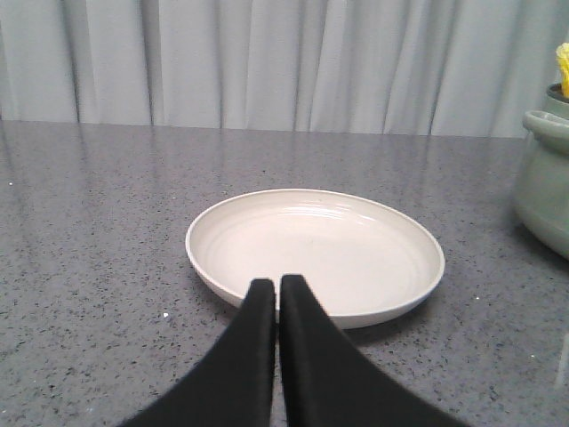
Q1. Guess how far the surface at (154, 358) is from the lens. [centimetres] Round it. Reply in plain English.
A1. Looking through the camera, the surface at (154, 358) is about 27 centimeters away.

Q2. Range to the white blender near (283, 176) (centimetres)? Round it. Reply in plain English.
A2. I can't tell, because I don't see any white blender.

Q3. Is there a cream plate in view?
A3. Yep.

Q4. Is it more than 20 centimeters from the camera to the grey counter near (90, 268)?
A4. Yep.

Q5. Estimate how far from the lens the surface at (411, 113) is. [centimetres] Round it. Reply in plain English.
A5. Looking through the camera, the surface at (411, 113) is about 78 centimeters away.

